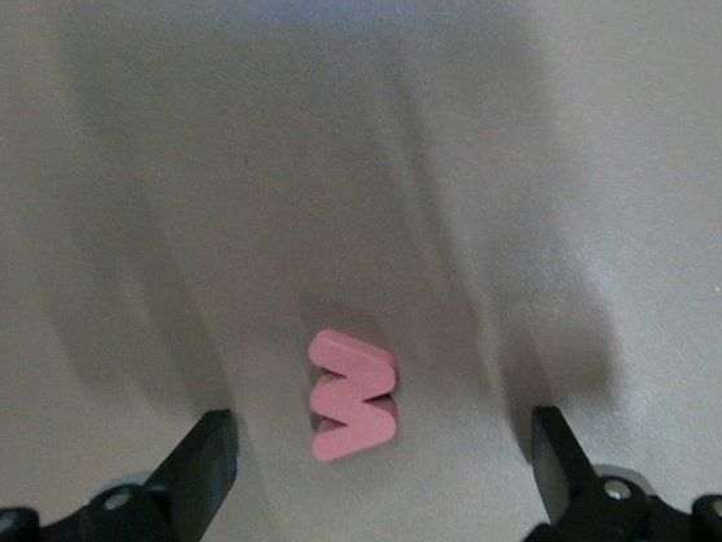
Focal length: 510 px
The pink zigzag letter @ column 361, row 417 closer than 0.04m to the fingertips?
Yes.
